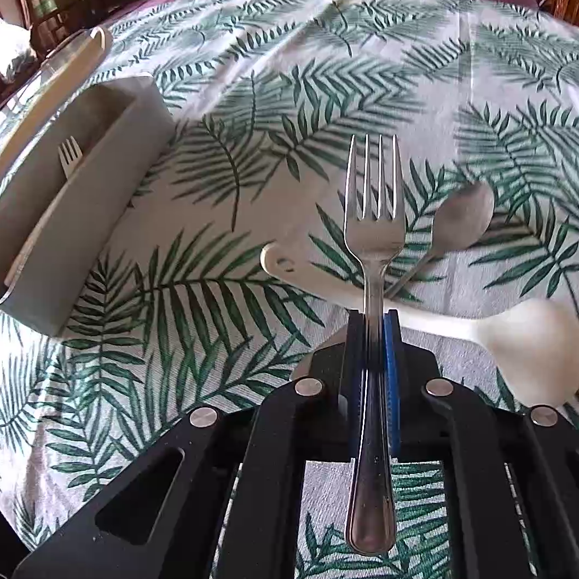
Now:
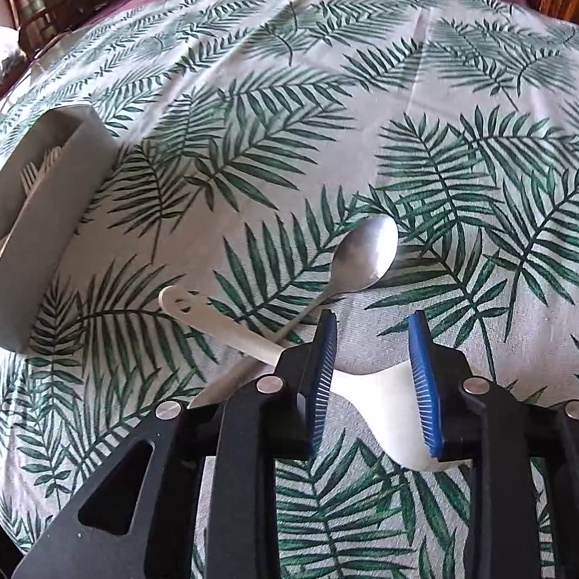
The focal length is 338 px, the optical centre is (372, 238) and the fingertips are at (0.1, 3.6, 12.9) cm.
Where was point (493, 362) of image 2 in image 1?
out of view
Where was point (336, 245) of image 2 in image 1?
[435, 210]
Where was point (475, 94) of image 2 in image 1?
[524, 89]
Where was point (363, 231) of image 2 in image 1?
[460, 196]
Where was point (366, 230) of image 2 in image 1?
[463, 195]
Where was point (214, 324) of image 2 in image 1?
[321, 284]
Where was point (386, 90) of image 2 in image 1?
[448, 82]
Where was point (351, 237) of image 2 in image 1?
[449, 202]
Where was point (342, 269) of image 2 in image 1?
[450, 228]
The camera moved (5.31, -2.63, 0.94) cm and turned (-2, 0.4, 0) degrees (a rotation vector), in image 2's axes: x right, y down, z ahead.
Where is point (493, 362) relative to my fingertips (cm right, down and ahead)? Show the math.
Same point in image 1: out of view, so can't triangulate
Estimated depth ≈ 15.0 cm
Right of the camera ≈ 5.9 cm
Down from the camera ≈ 6.1 cm
From the fingertips = (right, down, depth) − fingertips = (5.9, 6.1, 15.0) − (0.1, 3.6, 12.9) = (5.8, 2.5, 2.1) cm
Would the fingertips close on that exact spot? no
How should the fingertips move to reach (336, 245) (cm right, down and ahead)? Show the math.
Same point in image 1: (435, 210)
Lens distortion: small
With the camera's turn undone = (435, 210) rotated by (2, -0.4, 0) degrees = (433, 198)
Shift in x = 433 − 336 = 97 px
Pixels from centre = 433 − 372 = 61 px
Depth = (focal length × move right − pixels from centre × move ahead) / shift = (338 × 5.31 − 61 × 0.94) / 97 = (1794.78 − 57.34) / 97 = 1737.44 / 97 = 17.9 cm
Right of the camera = (x − centre x) × depth / focal length = (336 − 372) × 17.9 / 338 = -1.9 cm
Down from the camera = (y − centre y) × depth / focal length = (245 − 238) × 17.9 / 338 = 0.4 cm
From the fingertips = (right, down, depth) − fingertips = (-1.9, 0.4, 17.9) − (0.1, 3.6, 12.9) = (-2.0, -3.2, 5.0) cm
Would the fingertips close on that exact spot? no
